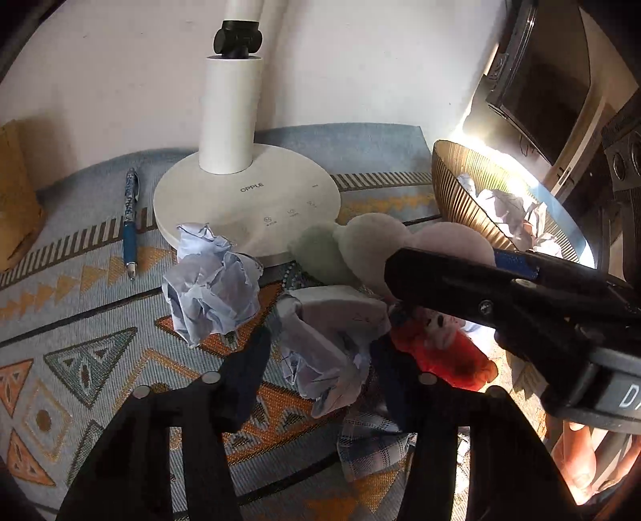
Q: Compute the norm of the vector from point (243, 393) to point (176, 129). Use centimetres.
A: 25.7 cm
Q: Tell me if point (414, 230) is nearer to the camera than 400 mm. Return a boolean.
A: true
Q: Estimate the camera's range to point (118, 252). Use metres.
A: 0.137 m
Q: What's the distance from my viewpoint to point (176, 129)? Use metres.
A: 0.197 m
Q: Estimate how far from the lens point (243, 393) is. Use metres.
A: 0.071 m
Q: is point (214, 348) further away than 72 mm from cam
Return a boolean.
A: true
